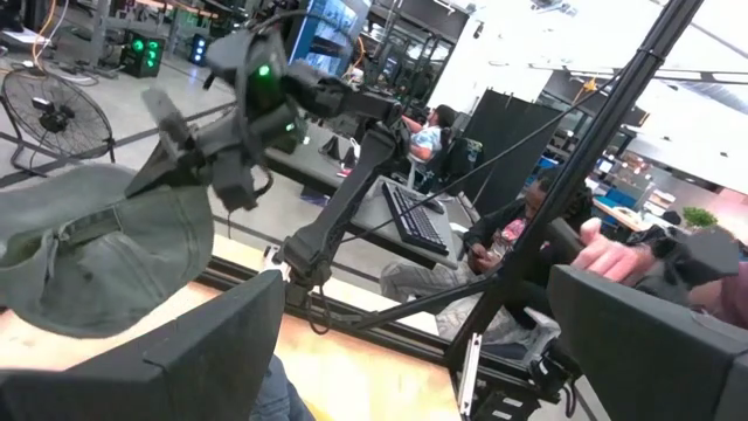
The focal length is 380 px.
[request] from the fingertips, is the grey hat under 19 cm away
Return a boolean.
[reply] false
